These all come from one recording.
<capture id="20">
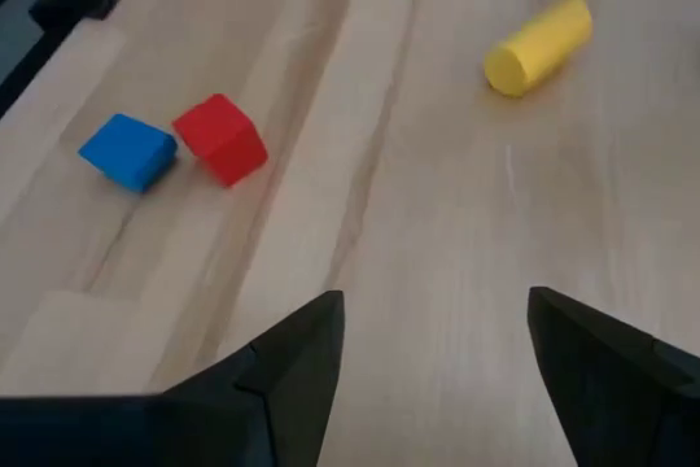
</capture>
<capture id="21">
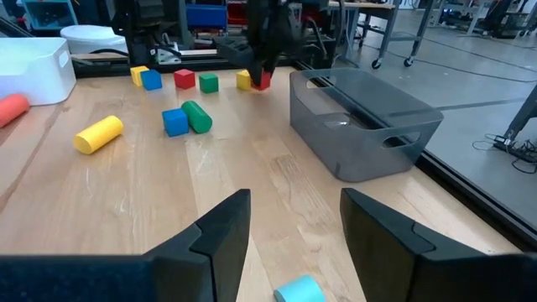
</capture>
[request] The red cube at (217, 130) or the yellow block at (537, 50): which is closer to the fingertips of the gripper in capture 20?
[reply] red cube
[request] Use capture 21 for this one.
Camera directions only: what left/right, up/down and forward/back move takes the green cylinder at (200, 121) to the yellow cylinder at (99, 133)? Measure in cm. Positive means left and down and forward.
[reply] 12.4, 2.2, -4.7
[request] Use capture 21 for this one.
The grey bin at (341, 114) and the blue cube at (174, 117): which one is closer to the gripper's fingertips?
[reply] blue cube
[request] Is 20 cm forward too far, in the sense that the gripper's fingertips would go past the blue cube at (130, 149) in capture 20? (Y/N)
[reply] Y
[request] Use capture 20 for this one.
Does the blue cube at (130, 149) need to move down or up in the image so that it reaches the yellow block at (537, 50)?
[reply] up
